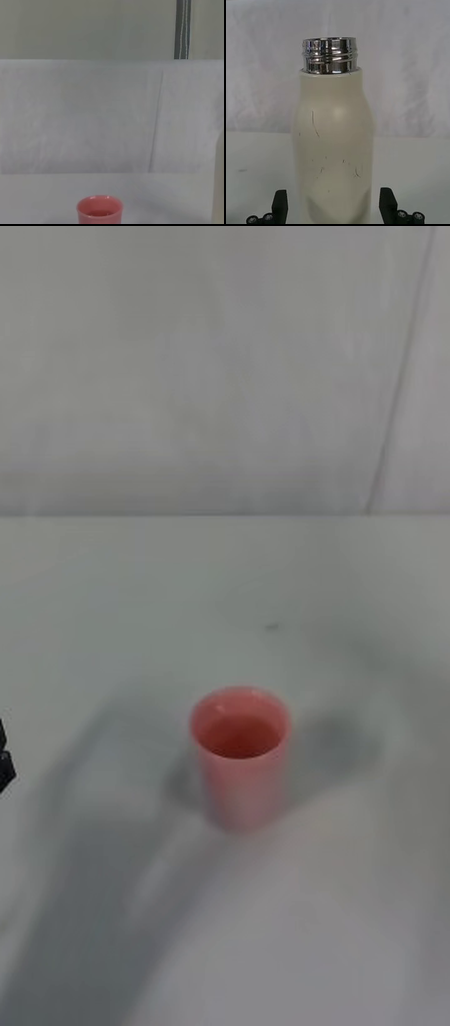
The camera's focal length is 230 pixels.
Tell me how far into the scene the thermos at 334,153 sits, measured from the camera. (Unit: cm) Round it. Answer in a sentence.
The distance between the lens and the thermos at 334,153 is 16 cm.
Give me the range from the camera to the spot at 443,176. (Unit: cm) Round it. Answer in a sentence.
In this image, the depth of the spot at 443,176 is roughly 38 cm.
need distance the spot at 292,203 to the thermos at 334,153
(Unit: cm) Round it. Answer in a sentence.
The estimated distance from the thermos at 334,153 to the spot at 292,203 is 20 cm.
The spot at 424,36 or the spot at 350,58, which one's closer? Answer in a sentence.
Looking at the spot at 350,58 and the spot at 424,36, what sits nearer the lens is the spot at 350,58.
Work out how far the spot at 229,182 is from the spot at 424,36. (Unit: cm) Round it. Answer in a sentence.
The estimated distance from the spot at 424,36 to the spot at 229,182 is 48 cm.
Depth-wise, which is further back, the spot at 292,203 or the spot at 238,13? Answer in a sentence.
Looking at the spot at 292,203 and the spot at 238,13, the one further back is the spot at 238,13.
